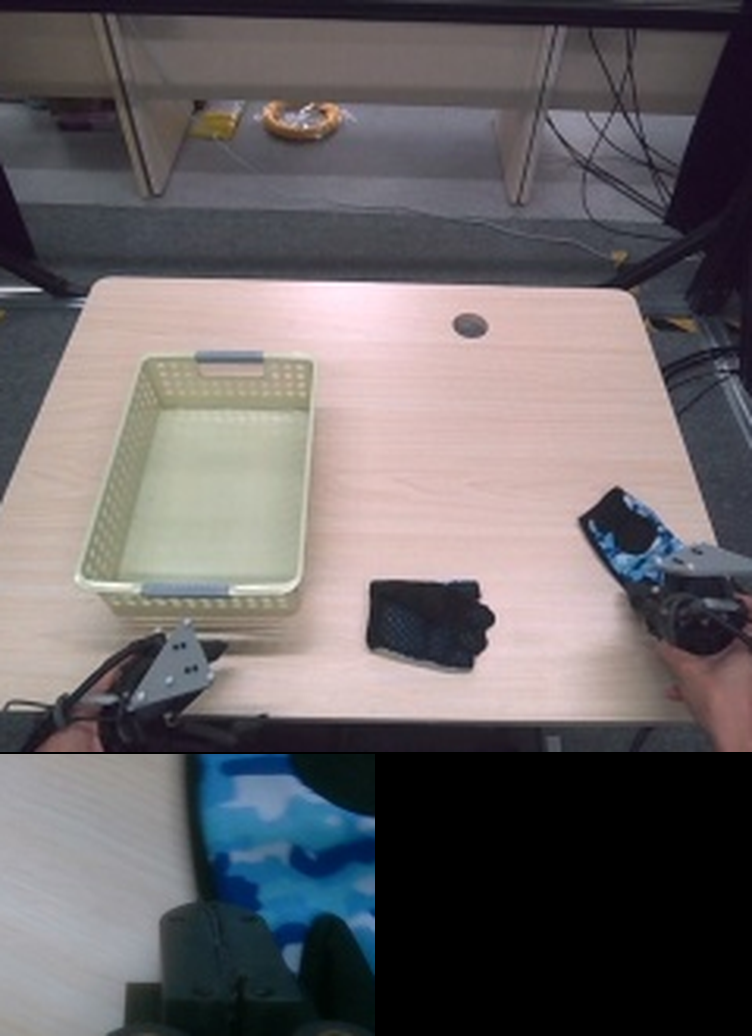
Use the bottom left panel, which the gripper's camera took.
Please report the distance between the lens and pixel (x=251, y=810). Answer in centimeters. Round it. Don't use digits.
Thirteen centimetres.

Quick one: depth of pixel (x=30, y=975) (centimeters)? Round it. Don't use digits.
Twelve centimetres.

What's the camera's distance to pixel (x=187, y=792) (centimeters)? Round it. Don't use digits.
Fourteen centimetres.

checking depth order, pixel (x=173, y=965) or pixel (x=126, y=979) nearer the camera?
Pixel (x=173, y=965).

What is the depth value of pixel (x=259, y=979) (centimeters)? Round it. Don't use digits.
Eight centimetres.

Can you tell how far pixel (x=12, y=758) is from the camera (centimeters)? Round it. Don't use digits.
Fourteen centimetres.

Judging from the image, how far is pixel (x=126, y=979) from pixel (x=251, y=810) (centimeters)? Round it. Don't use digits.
Five centimetres.

